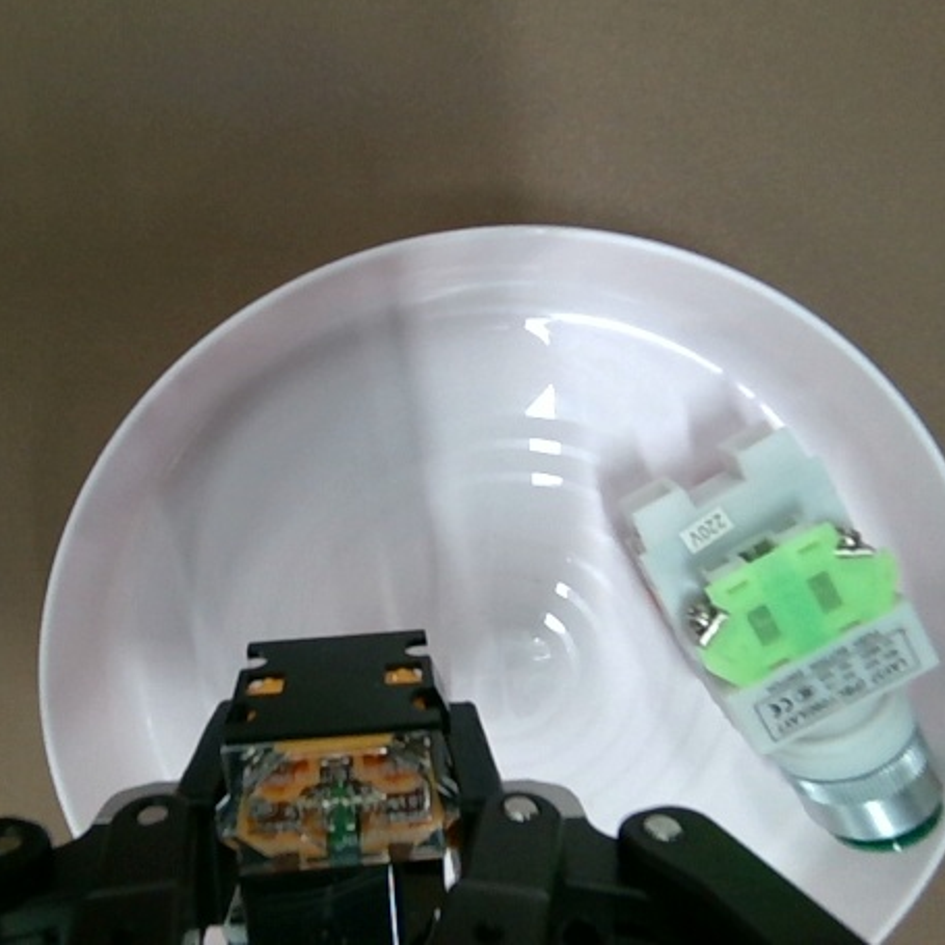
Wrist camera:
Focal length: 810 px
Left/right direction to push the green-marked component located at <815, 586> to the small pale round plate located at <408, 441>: left.
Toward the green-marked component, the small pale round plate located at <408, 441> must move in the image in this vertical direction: down.
